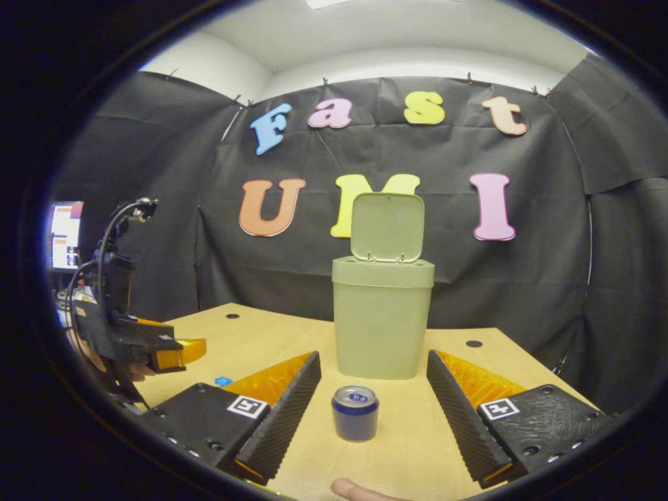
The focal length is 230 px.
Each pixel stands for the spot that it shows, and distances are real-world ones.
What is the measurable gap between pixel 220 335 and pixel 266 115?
4.103 ft

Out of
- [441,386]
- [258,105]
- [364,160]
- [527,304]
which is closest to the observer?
[441,386]

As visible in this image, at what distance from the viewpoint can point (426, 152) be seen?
2.617 feet

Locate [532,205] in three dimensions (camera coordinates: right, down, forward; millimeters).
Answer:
(743, -211, 580)

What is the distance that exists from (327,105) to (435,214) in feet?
2.855

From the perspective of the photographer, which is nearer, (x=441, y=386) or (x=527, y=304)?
(x=441, y=386)

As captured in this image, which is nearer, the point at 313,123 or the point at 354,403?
the point at 354,403

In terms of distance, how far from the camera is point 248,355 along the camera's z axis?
50.1 centimetres

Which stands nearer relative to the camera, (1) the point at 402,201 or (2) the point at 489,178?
(1) the point at 402,201

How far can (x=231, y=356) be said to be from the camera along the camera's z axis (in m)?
0.483

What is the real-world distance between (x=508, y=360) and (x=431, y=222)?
0.608 metres

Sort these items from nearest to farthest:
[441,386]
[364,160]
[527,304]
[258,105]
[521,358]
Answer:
[441,386] → [521,358] → [527,304] → [364,160] → [258,105]

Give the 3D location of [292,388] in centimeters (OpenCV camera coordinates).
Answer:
(-2.7, 8.3, 9.7)

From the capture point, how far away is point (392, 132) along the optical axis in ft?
2.792

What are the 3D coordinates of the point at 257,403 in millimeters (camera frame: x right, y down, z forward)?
(-39, 75, 72)

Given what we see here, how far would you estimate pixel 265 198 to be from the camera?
0.972 m

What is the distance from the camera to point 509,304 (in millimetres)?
621

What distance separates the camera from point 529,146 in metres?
0.564

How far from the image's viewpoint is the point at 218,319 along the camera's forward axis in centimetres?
74.9

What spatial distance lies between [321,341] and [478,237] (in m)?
0.672

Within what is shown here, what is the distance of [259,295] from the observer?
943 millimetres

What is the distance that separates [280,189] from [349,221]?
0.373m

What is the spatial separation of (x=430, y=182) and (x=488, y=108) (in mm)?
602
